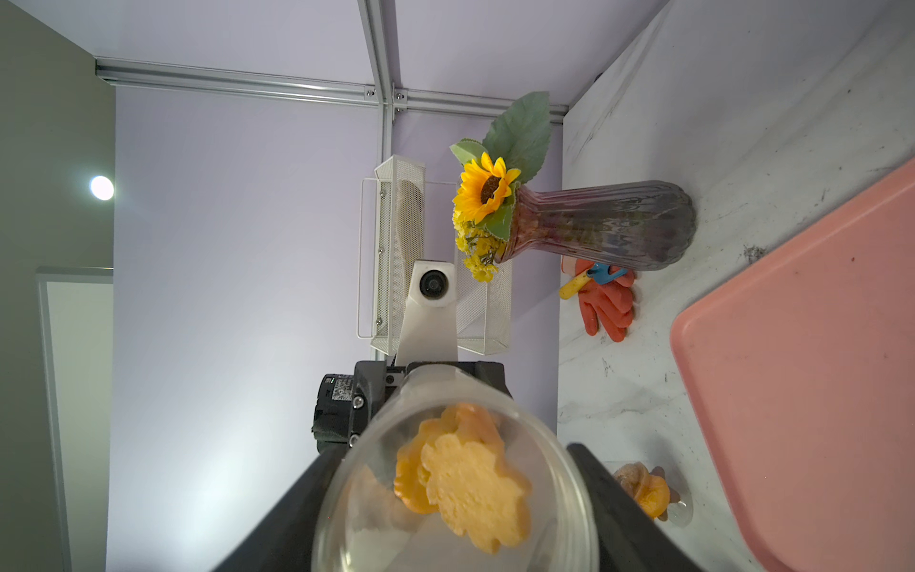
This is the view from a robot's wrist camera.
The sunflower sideways from the fingers: how far? Right 3.2cm
In the wrist camera's image, what's the vertical gap between the sunflower and the gripper's pointing direction? Up 1.4cm
What is the remaining forward travel for the fingers to reach the sunflower? Around 28.9cm
